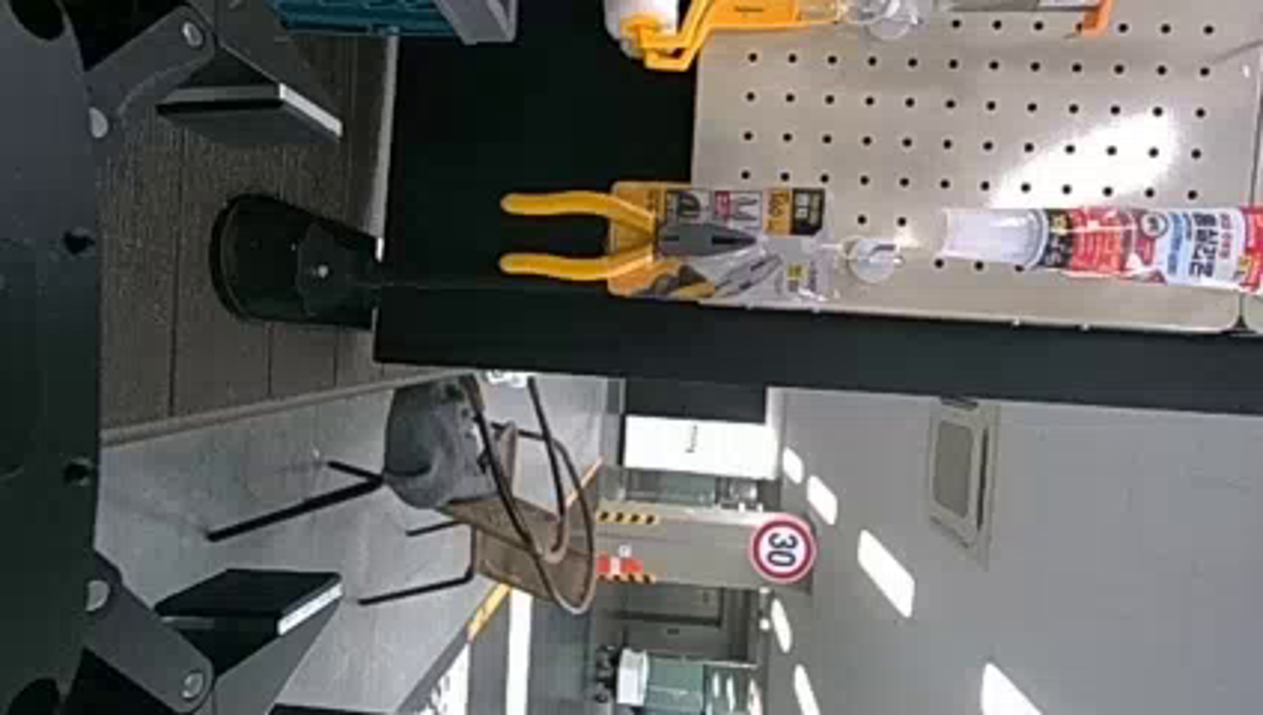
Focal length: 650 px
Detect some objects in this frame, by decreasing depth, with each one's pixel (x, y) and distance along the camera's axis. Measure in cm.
1. round speed limit sign: [784, 549]; 552.0 cm
2. brown chair: [442, 454]; 131.0 cm
3. metal pegboard: [993, 111]; 46.7 cm
4. yellow handled pliers: [659, 239]; 39.4 cm

